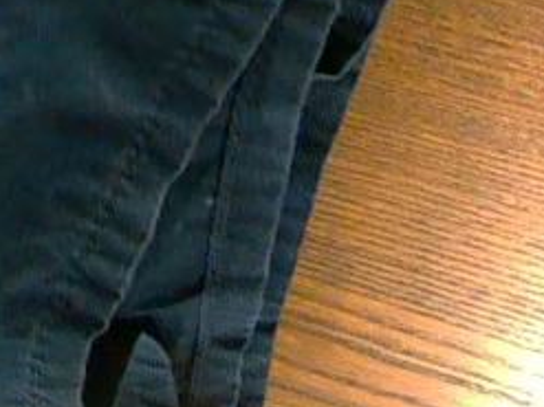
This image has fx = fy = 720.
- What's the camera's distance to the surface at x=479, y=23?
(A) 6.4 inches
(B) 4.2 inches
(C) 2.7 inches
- (A) 6.4 inches
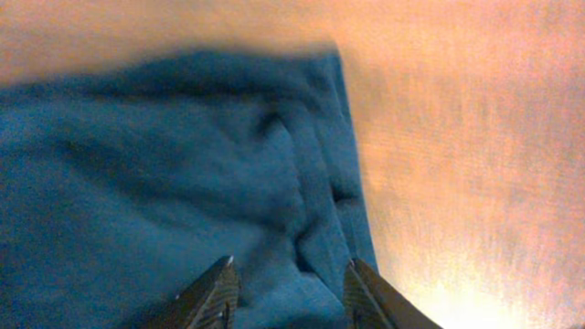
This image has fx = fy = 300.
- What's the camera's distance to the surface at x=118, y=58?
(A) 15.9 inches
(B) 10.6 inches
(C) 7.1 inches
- (B) 10.6 inches
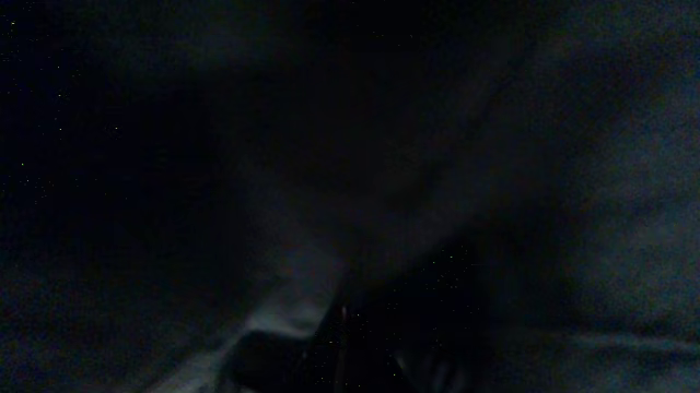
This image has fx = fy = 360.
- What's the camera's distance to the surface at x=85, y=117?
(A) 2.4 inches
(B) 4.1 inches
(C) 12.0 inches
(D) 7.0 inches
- (B) 4.1 inches
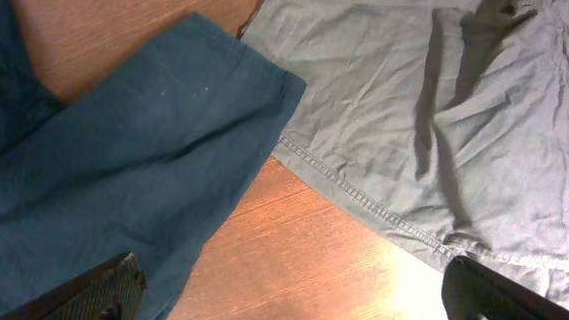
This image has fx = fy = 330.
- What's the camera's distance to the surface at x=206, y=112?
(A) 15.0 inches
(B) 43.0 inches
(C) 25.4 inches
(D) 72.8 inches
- (A) 15.0 inches
